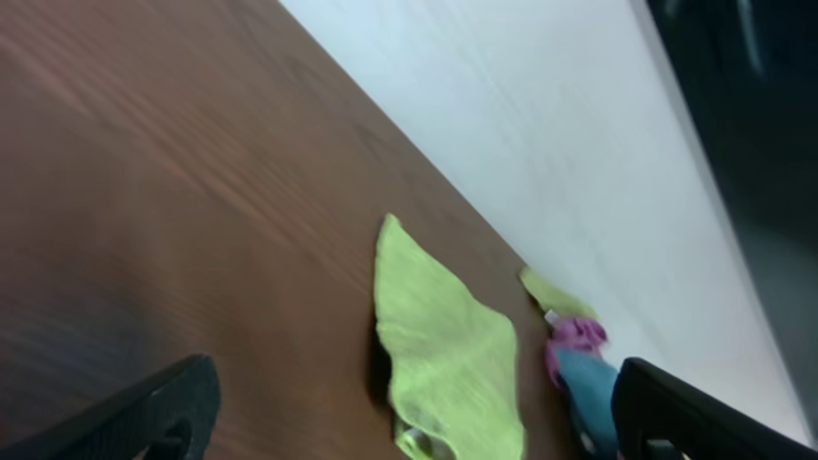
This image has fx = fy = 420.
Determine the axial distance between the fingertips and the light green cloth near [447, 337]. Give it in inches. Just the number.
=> 11.3
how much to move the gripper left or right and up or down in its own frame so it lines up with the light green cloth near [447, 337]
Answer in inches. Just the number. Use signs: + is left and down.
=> -1.6, 9.2
